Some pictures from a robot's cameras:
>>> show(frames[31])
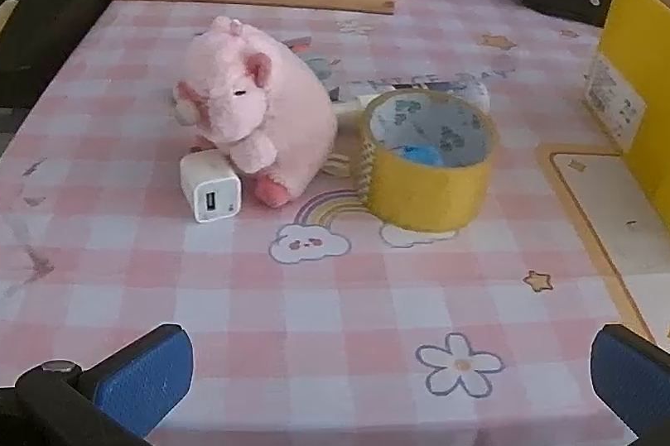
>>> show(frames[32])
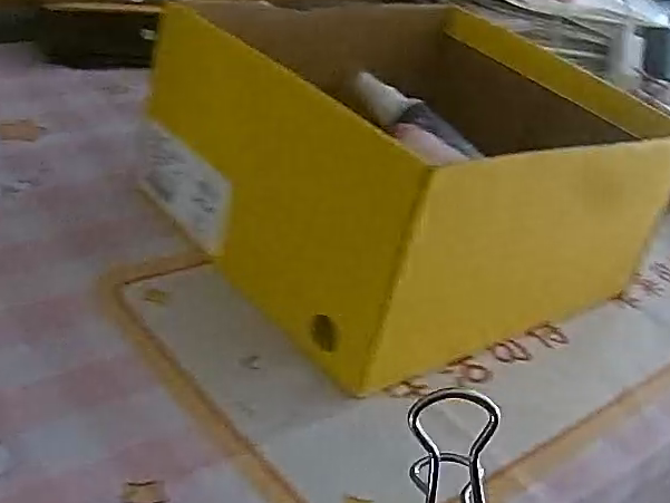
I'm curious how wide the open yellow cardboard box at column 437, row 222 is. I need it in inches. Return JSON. {"estimate_in": 12.1}
